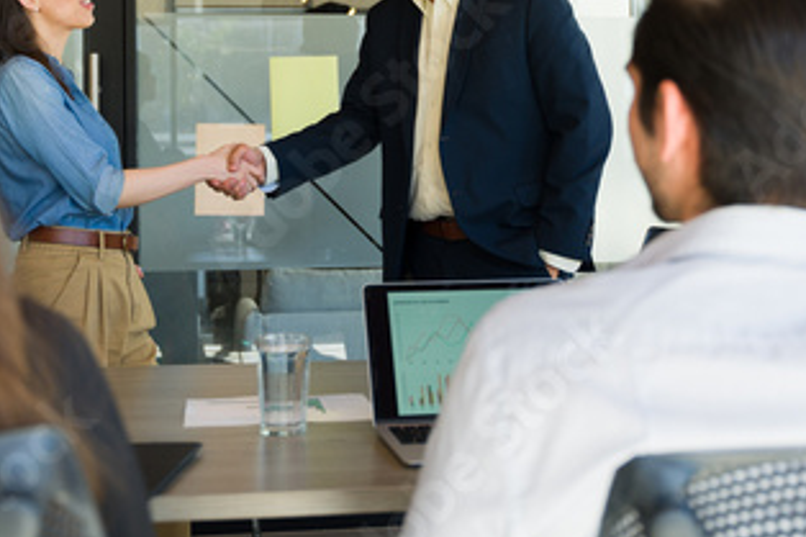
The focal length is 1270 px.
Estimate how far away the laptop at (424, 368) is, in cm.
184.0
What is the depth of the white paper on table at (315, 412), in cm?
190.1
